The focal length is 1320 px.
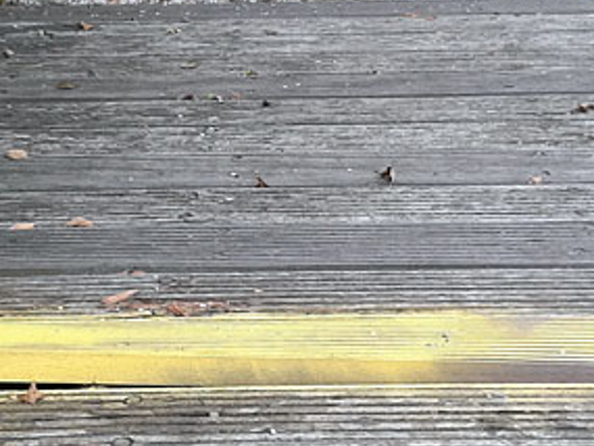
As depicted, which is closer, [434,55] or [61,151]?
[61,151]

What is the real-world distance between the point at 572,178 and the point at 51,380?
1639 millimetres

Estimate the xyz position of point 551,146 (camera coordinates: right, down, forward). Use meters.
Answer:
(0.71, -0.21, 3.66)

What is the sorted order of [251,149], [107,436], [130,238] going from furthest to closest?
[251,149], [130,238], [107,436]

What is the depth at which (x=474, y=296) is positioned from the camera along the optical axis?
266 centimetres

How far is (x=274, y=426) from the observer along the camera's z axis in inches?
83.6

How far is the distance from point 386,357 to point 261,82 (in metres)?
2.18

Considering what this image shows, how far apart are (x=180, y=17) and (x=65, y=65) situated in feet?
2.46

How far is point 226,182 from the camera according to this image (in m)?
3.45

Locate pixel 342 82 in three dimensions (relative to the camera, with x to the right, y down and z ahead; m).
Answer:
(0.15, -0.46, 4.34)

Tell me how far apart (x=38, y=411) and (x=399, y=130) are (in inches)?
74.6

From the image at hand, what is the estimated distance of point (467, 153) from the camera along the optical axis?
11.9 feet

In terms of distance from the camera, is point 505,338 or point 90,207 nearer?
point 505,338

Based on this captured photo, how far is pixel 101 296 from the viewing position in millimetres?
2708

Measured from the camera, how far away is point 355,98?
4.17 m

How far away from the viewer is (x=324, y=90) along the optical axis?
13.9 ft

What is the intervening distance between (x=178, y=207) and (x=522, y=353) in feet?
3.90

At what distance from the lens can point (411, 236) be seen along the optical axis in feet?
9.94

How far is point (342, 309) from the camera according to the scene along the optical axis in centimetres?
263

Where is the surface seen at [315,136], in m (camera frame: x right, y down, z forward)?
(0.05, -0.25, 3.81)

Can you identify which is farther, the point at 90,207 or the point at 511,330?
the point at 90,207

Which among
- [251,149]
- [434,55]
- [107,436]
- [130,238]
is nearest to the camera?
[107,436]

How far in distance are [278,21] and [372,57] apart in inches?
25.3
